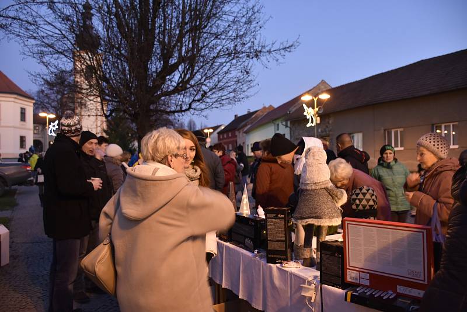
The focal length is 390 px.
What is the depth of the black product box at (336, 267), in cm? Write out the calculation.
Edge pixels: (334, 240), (337, 287)
Actual span ≈ 28.9 cm
Apparent span = √((337 - 334)² + (287 - 240)²) = 47 px
Depth = focal length · actual span / apparent span = 390 · 28.9 / 47 = 239.8 cm
